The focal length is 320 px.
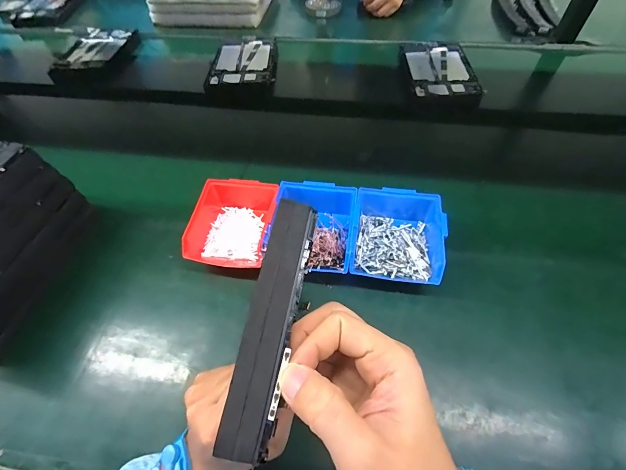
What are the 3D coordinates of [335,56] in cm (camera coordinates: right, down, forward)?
(7.3, -58.5, 104.7)

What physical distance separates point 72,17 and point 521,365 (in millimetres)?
1599

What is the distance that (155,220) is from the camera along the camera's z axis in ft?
1.791

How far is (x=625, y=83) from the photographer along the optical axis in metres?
0.844

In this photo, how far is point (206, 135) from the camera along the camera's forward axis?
885 mm

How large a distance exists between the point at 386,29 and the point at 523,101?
18.81 inches

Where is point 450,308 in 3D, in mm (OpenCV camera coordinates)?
(191, 102, 443)

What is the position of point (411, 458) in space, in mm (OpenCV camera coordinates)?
(49, 111, 158)

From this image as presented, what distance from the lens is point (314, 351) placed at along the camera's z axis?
0.184m

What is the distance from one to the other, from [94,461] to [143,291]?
0.206 metres

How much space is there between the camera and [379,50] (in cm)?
106.4

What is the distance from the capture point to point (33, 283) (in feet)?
1.483

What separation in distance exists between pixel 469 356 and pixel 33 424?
543mm

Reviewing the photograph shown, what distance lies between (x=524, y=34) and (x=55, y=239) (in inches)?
45.45

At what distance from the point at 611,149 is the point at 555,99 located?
0.939 feet

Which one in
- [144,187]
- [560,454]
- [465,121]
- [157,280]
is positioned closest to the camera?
[560,454]

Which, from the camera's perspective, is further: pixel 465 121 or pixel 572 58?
pixel 572 58

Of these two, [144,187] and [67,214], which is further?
[144,187]

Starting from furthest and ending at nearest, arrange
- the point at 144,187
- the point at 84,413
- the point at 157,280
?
the point at 144,187 → the point at 157,280 → the point at 84,413

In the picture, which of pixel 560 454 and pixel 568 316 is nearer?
pixel 560 454

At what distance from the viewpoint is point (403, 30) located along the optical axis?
1.046 metres

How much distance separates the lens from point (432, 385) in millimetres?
391

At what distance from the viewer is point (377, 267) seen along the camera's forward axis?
17.67 inches
